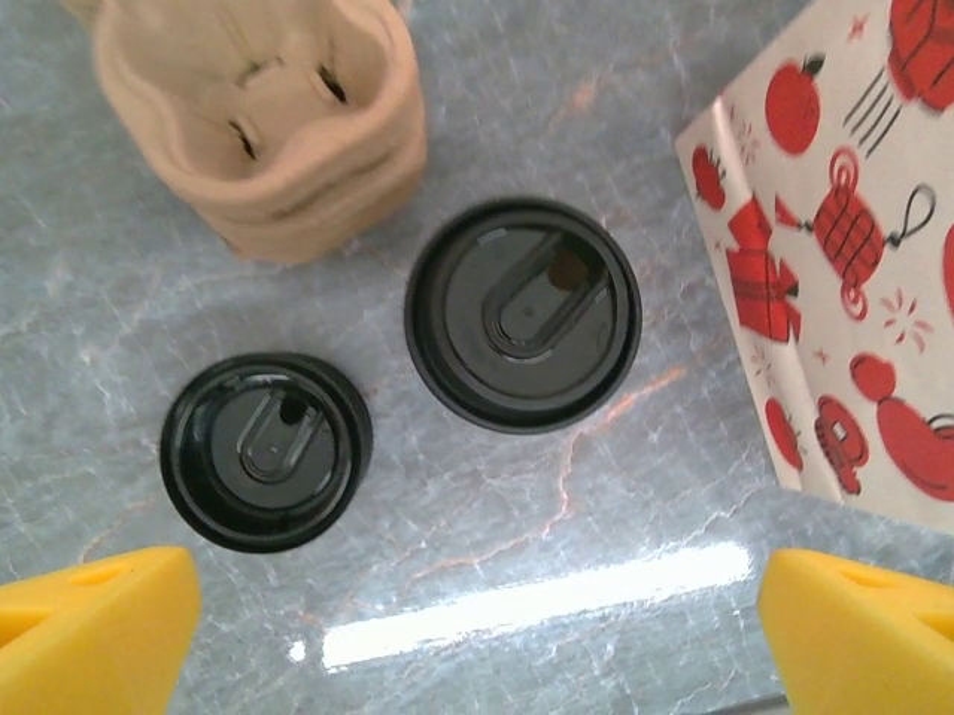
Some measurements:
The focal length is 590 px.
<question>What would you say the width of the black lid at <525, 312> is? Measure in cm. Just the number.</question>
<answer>8.5</answer>
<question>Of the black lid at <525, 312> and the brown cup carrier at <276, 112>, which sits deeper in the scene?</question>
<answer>brown cup carrier</answer>
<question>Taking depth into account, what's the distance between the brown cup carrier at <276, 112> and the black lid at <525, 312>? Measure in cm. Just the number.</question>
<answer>14.2</answer>
